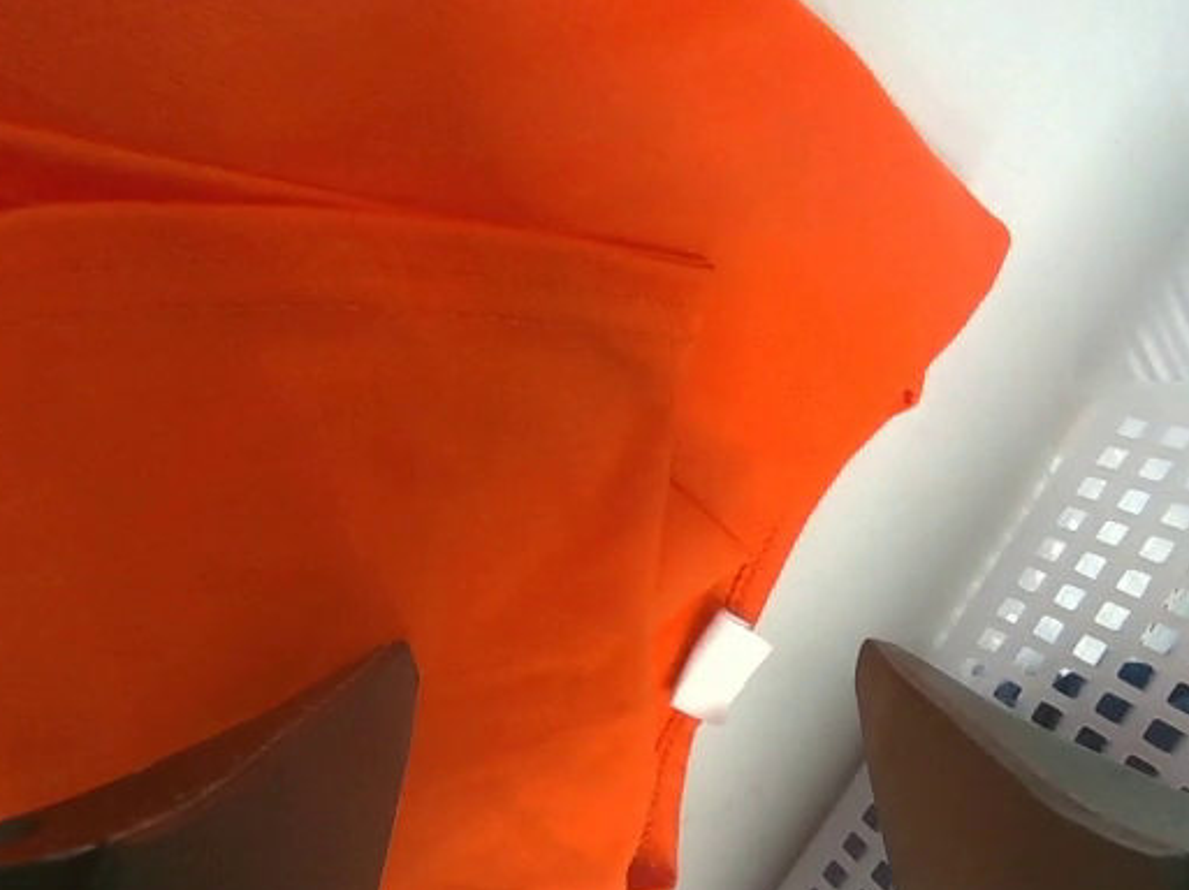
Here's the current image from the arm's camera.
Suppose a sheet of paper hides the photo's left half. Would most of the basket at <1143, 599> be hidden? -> no
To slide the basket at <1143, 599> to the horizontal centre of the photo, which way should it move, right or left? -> left
